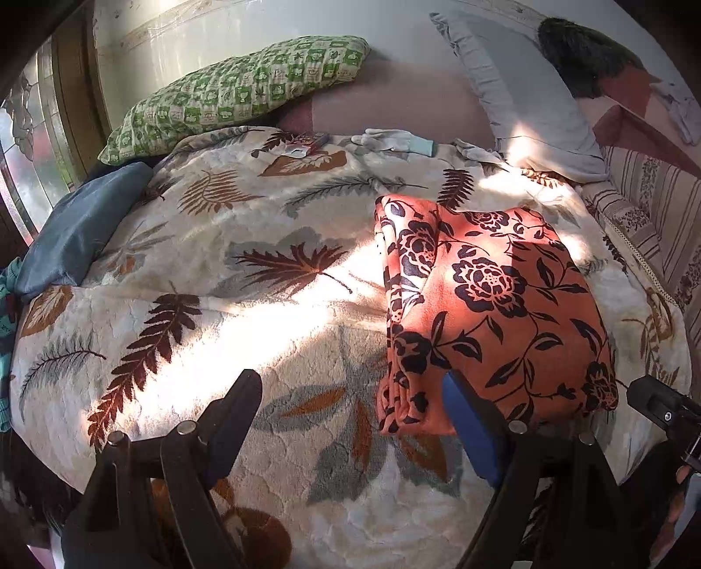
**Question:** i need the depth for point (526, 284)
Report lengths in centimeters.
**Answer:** 20.8 cm

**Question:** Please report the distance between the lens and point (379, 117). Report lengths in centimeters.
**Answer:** 49.7 cm

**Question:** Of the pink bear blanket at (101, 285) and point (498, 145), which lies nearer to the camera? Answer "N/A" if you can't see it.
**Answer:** N/A

